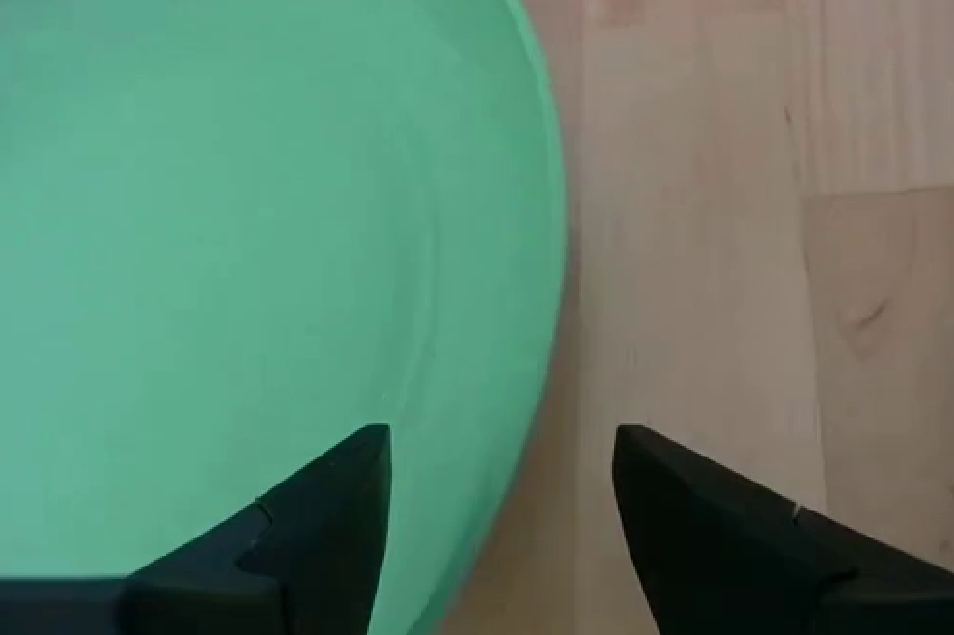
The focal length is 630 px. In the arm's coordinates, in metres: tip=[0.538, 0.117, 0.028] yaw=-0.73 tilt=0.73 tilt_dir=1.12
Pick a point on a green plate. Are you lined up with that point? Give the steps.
Green plate: pixel (197, 205)
Going straight down, the gripper lands at: (519, 476)
Offset right in the picture ≈ -0.079 m
Offset up in the picture ≈ 0.072 m
Picture right, in the arm's axes = (cos(yaw), sin(yaw)) = (cos(-0.73), sin(-0.73)) = (0.745, -0.667)
Picture up, in the arm's axes = (-sin(yaw), cos(yaw)) = (0.667, 0.745)
Move = offset right × picture right + offset up × picture up = -0.079 × (0.745, -0.667) + 0.072 × (0.667, 0.745) = (-0.011, 0.106) m
New position = tip + move = (0.538, 0.117) + (-0.011, 0.106) = (0.527, 0.223) m
Distance to move = √((-0.011)² + 0.106²) = 0.107 m
Lined up (within 0.02 m)? 0.107 ≥ 0.02, so no
